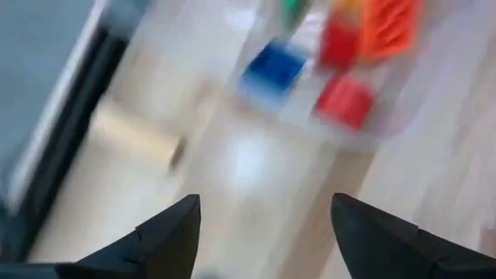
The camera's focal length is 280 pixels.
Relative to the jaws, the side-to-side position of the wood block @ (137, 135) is 9.6 cm left.
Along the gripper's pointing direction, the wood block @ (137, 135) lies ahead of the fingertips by 13.1 cm.
